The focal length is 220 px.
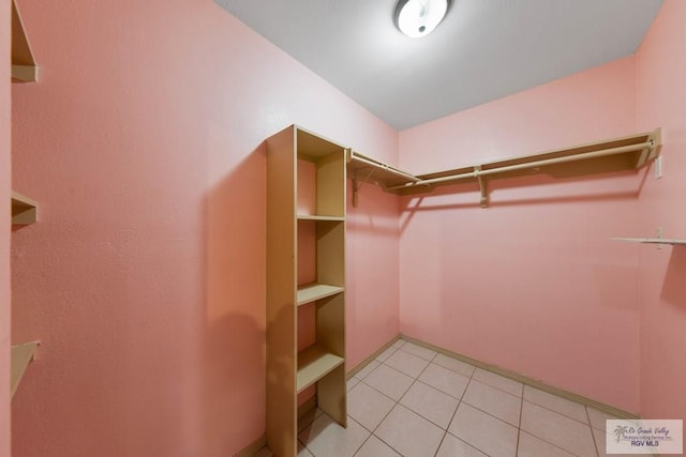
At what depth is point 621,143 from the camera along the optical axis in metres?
1.28

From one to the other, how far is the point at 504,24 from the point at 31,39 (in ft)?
6.56

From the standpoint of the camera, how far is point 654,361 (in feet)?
3.87

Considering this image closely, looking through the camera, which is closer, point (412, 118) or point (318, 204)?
point (318, 204)

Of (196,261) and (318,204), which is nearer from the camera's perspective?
(196,261)

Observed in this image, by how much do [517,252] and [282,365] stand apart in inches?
75.1

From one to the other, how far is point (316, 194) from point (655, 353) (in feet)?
6.98

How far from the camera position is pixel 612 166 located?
4.60 feet

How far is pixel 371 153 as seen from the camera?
81.0 inches

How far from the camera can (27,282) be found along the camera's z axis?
0.68m

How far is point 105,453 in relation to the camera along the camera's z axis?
2.65ft

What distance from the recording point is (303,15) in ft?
3.75

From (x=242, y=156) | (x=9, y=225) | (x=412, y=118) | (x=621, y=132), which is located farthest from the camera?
(x=412, y=118)

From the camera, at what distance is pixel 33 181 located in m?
0.70

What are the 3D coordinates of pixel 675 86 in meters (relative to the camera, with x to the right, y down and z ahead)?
(1.51, -0.65, 0.98)

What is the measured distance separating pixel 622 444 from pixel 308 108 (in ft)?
9.11

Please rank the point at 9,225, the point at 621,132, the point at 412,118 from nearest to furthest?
1. the point at 9,225
2. the point at 621,132
3. the point at 412,118

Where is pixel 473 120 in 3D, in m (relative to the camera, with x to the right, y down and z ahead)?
(1.17, -0.97, 1.95)

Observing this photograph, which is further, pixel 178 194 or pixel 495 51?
pixel 495 51

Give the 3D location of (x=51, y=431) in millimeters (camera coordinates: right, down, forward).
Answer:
(-969, 678, 719)

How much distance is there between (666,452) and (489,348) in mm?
858

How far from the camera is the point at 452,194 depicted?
2037 mm

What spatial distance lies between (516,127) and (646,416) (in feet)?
6.60
